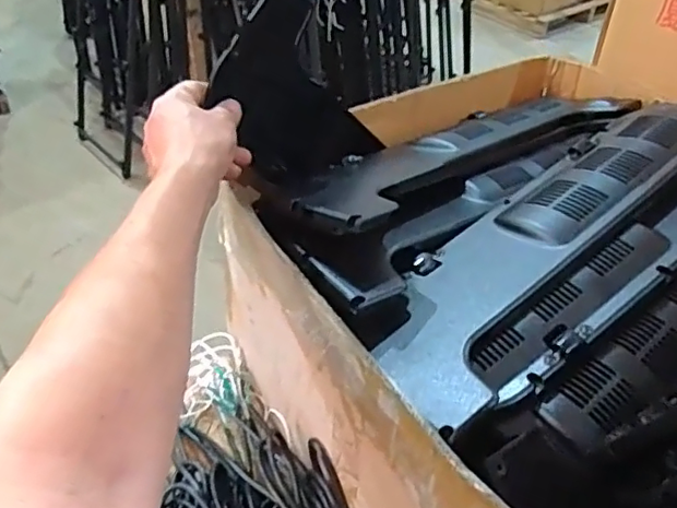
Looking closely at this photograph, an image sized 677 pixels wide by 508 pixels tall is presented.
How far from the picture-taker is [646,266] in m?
0.525

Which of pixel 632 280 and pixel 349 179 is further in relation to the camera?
pixel 349 179

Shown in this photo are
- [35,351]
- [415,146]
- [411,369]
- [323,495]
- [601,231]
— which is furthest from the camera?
[415,146]

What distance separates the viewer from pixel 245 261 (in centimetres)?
61.8

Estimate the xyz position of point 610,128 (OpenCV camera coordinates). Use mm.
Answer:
(294, -135, 663)

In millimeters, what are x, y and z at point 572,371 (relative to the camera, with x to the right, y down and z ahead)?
(183, 92, 481)

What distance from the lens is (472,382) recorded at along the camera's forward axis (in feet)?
1.455

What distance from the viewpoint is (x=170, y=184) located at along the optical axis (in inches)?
17.98

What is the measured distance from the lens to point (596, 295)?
508 mm

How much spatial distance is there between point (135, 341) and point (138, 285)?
43mm

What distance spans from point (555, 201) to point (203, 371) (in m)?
0.467

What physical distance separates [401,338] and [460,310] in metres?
0.055

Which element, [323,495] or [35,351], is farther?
[323,495]

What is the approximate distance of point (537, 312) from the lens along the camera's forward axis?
50.4cm

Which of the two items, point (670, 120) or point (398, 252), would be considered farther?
point (670, 120)

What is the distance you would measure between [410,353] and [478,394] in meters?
0.072

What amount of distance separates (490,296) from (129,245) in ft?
0.948

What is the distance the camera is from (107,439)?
29.5 cm

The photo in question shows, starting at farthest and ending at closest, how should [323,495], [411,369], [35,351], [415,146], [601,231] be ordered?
[415,146], [323,495], [601,231], [411,369], [35,351]

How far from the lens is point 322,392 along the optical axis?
0.551 meters

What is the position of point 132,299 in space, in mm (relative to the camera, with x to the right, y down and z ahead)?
(-118, 26, 354)

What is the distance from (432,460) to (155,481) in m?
0.178

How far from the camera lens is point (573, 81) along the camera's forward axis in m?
0.858
